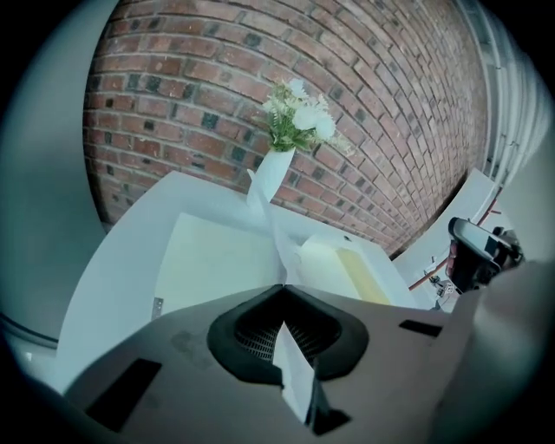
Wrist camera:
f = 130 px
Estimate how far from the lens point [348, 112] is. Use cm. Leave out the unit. 29.4
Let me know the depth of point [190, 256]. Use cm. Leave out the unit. 17.1
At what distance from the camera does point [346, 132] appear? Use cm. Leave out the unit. 33.6
